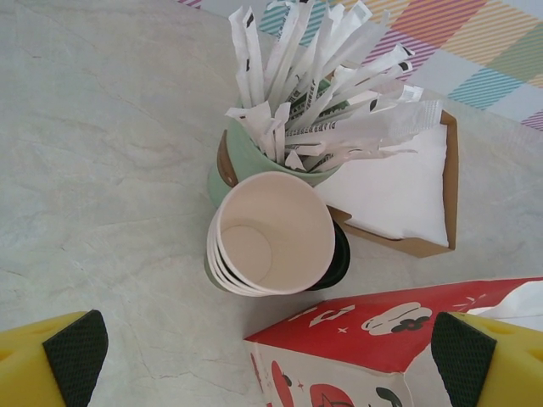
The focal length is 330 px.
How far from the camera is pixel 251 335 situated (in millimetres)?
357

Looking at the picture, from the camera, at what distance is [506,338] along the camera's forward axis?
0.241 ft

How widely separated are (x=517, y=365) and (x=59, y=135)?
418 millimetres

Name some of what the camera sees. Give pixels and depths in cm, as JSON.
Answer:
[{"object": "packet cup", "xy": [246, 157], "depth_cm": 26.8}]

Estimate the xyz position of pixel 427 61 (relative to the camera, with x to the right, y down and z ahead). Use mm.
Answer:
(253, -226, 520)

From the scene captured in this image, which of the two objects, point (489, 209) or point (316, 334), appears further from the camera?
point (489, 209)

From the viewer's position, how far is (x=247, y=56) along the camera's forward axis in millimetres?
225

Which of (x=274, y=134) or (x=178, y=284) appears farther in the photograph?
(x=178, y=284)

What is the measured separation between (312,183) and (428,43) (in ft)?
1.22

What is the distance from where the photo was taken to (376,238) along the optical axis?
0.43 meters

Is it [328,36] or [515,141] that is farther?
[515,141]

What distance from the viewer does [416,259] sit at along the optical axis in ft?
1.50

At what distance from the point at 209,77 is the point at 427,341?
1.323 feet

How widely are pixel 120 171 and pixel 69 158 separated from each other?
52 mm

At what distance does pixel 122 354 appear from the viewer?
0.31 meters

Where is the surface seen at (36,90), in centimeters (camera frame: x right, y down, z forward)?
(-25.7, -12.8, 36.8)

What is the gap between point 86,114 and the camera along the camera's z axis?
37.7 centimetres

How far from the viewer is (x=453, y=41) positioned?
484 mm
